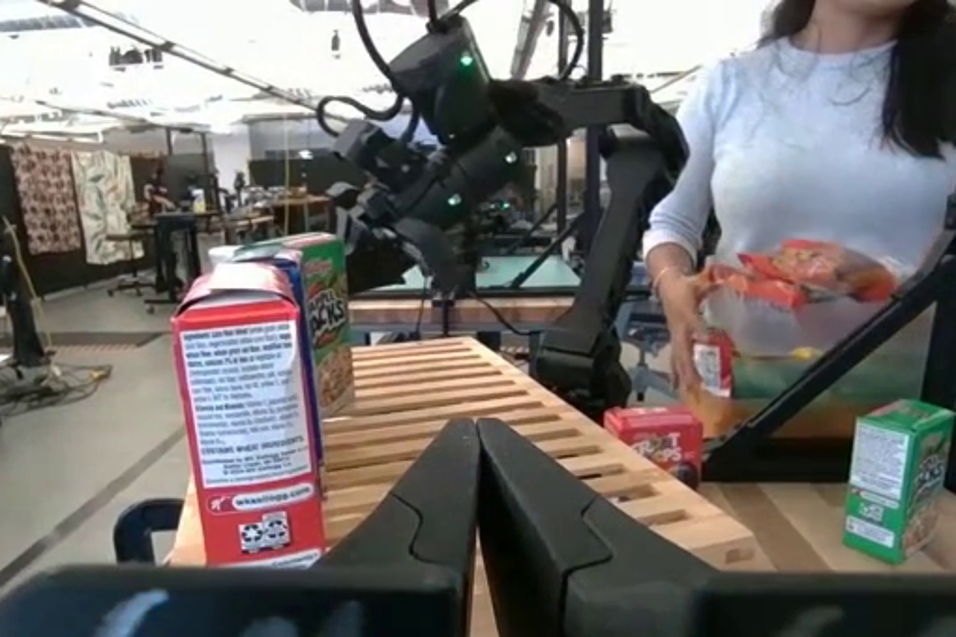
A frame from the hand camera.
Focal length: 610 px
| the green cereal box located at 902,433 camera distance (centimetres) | 47.6 |
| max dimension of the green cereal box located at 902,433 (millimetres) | 133 |
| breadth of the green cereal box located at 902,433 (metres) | 0.078 |
